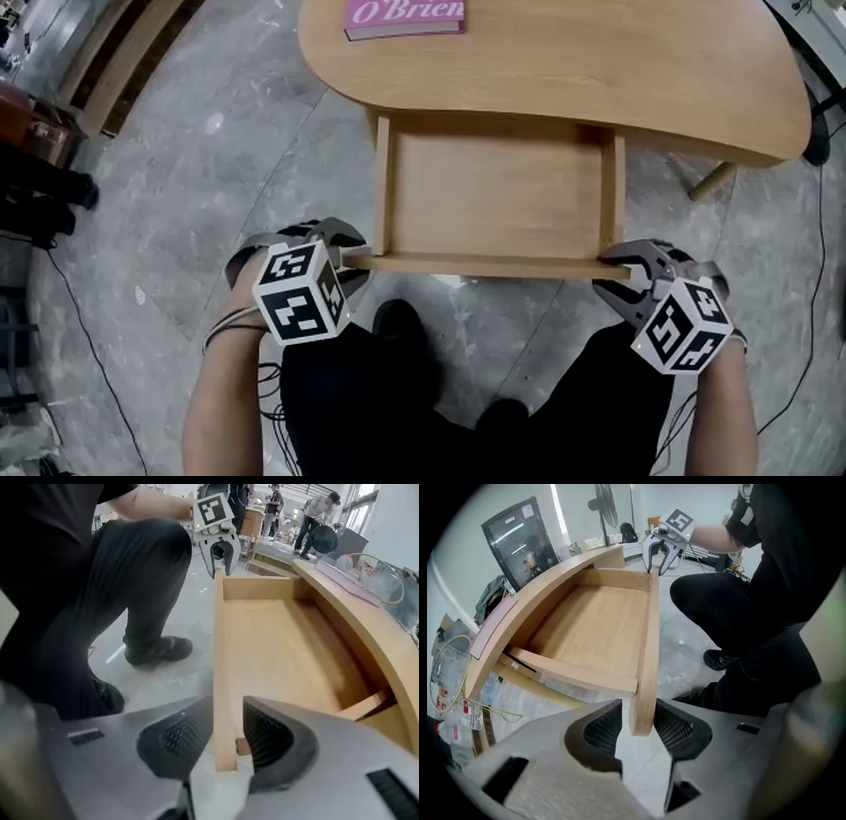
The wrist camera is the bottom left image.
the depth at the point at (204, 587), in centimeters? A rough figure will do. 104 centimeters
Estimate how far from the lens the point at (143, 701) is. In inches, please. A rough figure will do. 19 inches
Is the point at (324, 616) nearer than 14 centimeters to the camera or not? no
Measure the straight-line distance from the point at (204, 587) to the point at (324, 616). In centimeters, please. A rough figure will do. 99 centimeters
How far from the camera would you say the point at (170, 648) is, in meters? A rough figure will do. 0.55 meters
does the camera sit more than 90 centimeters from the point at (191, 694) no
